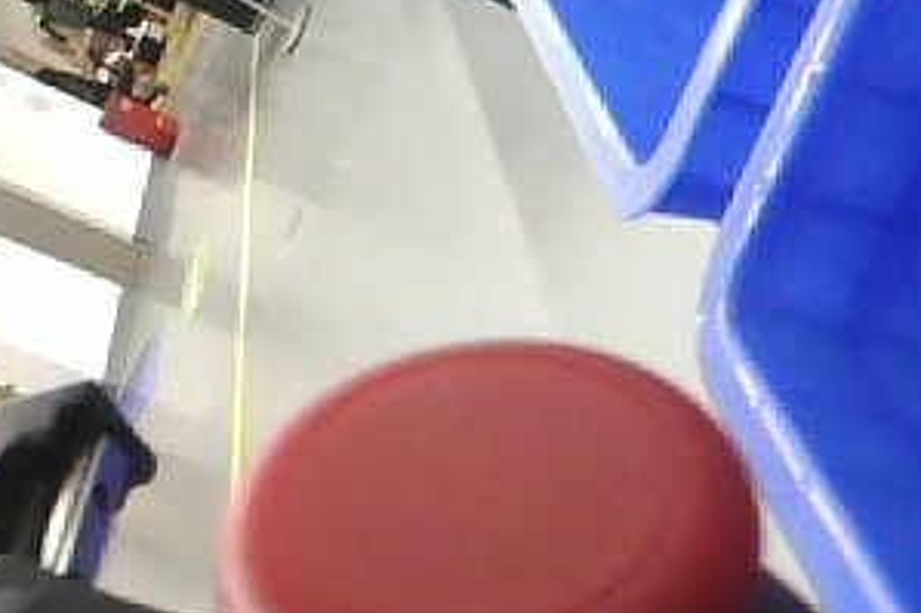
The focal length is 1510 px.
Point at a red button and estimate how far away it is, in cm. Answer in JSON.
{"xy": [491, 552], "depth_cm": 9.9}
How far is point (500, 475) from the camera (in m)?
0.104
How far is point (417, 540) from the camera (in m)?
0.101
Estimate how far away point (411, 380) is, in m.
0.112
